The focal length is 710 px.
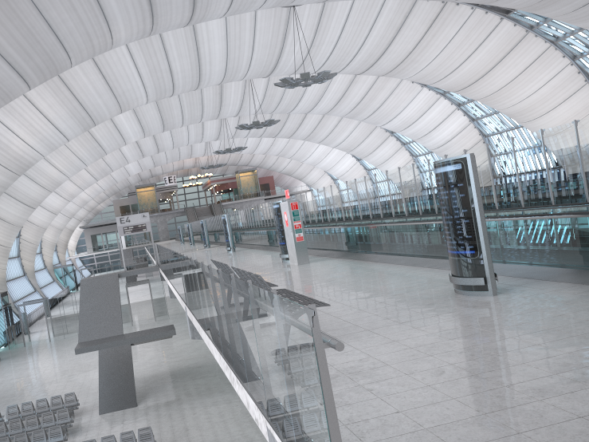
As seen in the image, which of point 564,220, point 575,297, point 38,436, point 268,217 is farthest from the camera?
point 268,217

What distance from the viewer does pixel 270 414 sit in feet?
16.9

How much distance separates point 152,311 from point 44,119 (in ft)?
70.4

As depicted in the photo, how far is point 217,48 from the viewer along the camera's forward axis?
46.2 metres

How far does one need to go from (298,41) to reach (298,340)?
46.1 metres

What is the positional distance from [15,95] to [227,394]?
16502 mm

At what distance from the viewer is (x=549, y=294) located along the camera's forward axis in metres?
8.61

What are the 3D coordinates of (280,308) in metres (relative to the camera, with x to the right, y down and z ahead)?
(-0.08, 0.50, 4.04)

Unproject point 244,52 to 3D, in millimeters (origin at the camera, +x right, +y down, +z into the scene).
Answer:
(-3386, -11383, 47603)

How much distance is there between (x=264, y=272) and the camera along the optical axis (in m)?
19.2

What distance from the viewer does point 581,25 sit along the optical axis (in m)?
40.9

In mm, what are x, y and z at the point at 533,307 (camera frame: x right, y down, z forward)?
(2702, 976, 7975)

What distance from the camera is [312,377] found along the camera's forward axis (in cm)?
350

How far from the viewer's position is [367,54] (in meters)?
51.0

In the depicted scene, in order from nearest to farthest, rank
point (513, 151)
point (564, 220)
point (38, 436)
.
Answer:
point (564, 220) → point (513, 151) → point (38, 436)

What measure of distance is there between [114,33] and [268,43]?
17.6 meters

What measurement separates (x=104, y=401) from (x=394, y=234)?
681 inches

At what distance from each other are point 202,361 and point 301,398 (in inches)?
1246

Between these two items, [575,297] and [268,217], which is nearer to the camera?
[575,297]

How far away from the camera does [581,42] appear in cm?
4852

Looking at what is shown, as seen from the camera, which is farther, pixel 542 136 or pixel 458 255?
pixel 542 136

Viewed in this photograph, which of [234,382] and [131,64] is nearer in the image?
[234,382]

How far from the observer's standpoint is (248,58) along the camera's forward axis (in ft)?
159
